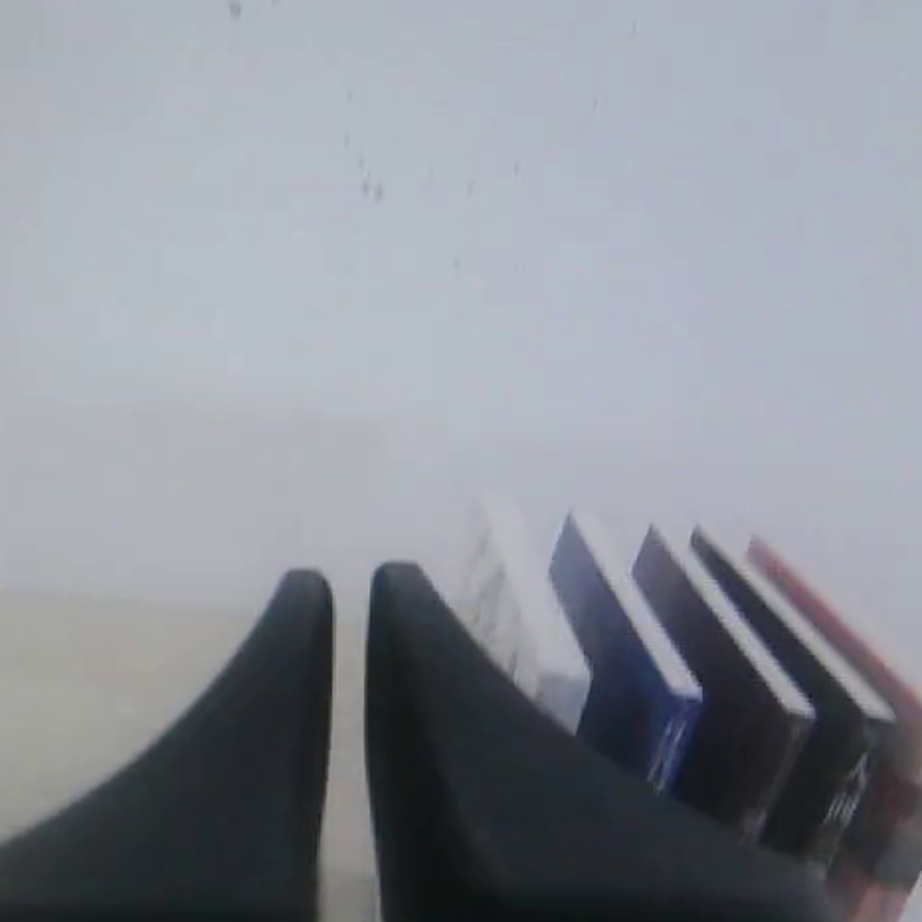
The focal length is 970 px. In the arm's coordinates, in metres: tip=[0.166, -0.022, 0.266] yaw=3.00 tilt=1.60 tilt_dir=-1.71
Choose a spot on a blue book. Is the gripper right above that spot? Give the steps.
Blue book: at (620, 651)
Where the gripper would land: below the picture
Gap right in the picture ≈ 0.115 m
Gap up in the picture ≈ 0.201 m
Picture right, in the arm's axes = (cos(yaw), sin(yaw)) = (cos(3.00), sin(3.00)) = (-0.990, 0.141)
Picture up, in the arm's axes = (-sin(yaw), cos(yaw)) = (-0.141, -0.990)
Move = gap right × picture right + gap up × picture up = 0.115 × (-0.990, 0.141) + 0.201 × (-0.141, -0.990) = (-0.142, -0.183) m
Target = tip + move = (0.166, -0.022) + (-0.142, -0.183) = (0.024, -0.205) m
Distance to move = √((-0.142)² + (-0.183)²) = 0.232 m
Lined up (within 0.02 m)? 0.232 ≥ 0.02, so no
